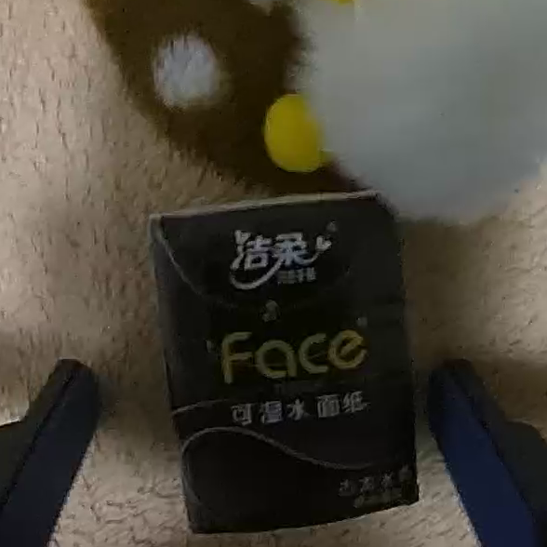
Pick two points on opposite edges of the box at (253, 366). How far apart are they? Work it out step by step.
Actual size ≈ 4.5 cm
Opposite edges: (167, 377), (407, 349)
Size in the image = √((407 − 167)² + (377 − 349)²) = 242 px
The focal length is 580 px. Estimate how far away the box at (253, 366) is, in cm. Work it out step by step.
Depth = focal length × actual size ÷ size in the image = 580 × 4.5 ÷ 242 = 10.8 cm
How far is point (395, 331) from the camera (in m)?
0.103
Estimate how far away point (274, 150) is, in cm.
11.6
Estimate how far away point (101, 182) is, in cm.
12.5
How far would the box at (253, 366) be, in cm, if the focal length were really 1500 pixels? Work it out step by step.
Depth = focal length × actual size ÷ size in the image = 1500 × 4.5 ÷ 242 = 27.9 cm
